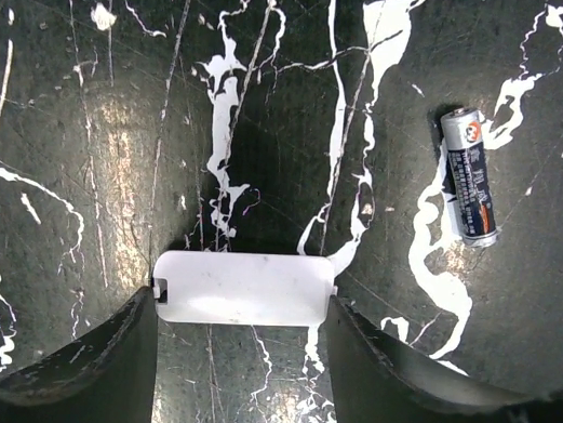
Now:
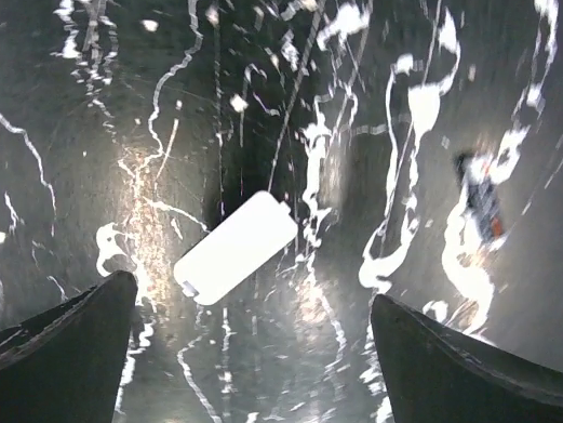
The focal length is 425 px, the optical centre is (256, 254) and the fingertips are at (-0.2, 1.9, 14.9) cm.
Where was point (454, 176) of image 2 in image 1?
[429, 140]
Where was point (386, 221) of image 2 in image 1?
[329, 204]
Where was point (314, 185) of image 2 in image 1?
[224, 148]
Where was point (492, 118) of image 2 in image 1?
[488, 52]
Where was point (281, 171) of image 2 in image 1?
[174, 126]
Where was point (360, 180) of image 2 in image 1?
[291, 141]
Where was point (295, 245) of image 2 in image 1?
[200, 234]
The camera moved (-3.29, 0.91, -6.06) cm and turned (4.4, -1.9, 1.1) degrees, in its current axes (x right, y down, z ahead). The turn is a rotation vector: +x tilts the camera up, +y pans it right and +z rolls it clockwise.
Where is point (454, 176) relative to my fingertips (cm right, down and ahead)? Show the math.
Match in image 1: (429, 140)
Lens distortion: small
Corrected for the turn = (429, 140) rotated by (-4.4, 1.9, -1.1) degrees = (440, 170)
Parallax in x = 440 − 454 = -14 px
Pixels from centre = 440 − 256 = 184 px
Depth = (focal length × move right − pixels from centre × move ahead) / parallax = (425 × (-3.29) − 184 × (-6.06)) / (-14) = (-1398.25 − (-1115.04)) / (-14) = -283.21 / (-14) = 20.2 cm
Right of the camera = (x − centre x) × depth / focal length = (454 − 256) × 20.2 / 425 = 9.4 cm
Down from the camera = (y − centre y) × depth / focal length = (176 − 254) × 20.2 / 425 = -3.7 cm
From the fingertips = (right, down, depth) − fingertips = (9.4, -3.7, 20.2) − (-0.2, 1.9, 14.9) = (9.6, -5.6, 5.3) cm
Between the fingers? no
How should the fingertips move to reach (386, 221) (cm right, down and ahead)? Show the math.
Match in image 1: (329, 204)
Lens distortion: small
Corrected for the turn = (329, 204) rotated by (-4.4, 1.9, -1.1) degrees = (342, 235)
Parallax in x = 342 − 386 = -44 px
Pixels from centre = 342 − 256 = 86 px
Depth = (focal length × move right − pixels from centre × move ahead) / parallax = (425 × (-3.29) − 86 × (-6.06)) / (-44) = (-1398.25 − (-521.16)) / (-44) = -877.09 / (-44) = 19.9 cm
Right of the camera = (x − centre x) × depth / focal length = (386 − 256) × 19.9 / 425 = 6.1 cm
Down from the camera = (y − centre y) × depth / focal length = (221 − 254) × 19.9 / 425 = -1.5 cm
From the fingertips = (right, down, depth) − fingertips = (6.1, -1.5, 19.9) − (-0.2, 1.9, 14.9) = (6.3, -3.4, 5.0) cm
Between the fingers? no
